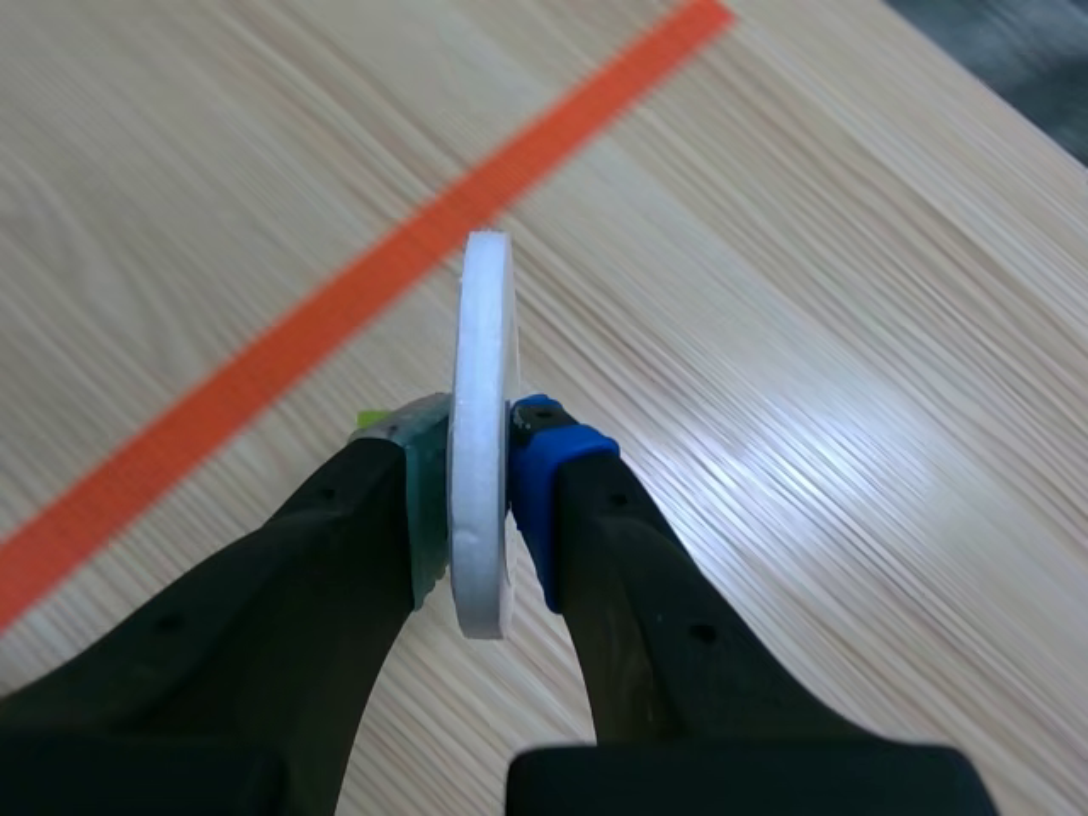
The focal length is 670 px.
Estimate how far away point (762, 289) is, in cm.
24.9
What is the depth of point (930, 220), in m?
0.27
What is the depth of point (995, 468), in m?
0.24
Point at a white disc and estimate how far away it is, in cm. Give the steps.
Location: (485, 369)
Edge pixels: (477, 638), (489, 232)
Apparent size = √((489 − 477)² + (638 − 232)²) = 406 px
True size ≈ 6.3 cm
Distance = focal length × true size / apparent size = 670 × 6.3 / 406 = 10.4 cm
